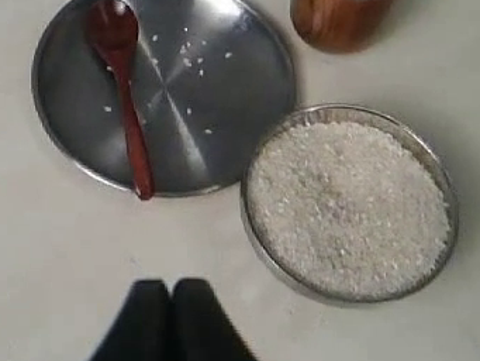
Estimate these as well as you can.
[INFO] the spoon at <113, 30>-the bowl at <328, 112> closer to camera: bowl
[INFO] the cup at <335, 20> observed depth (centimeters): 51.9
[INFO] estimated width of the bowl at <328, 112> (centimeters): 14.1
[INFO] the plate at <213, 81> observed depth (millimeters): 554
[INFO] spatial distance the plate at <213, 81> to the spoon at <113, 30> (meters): 0.090
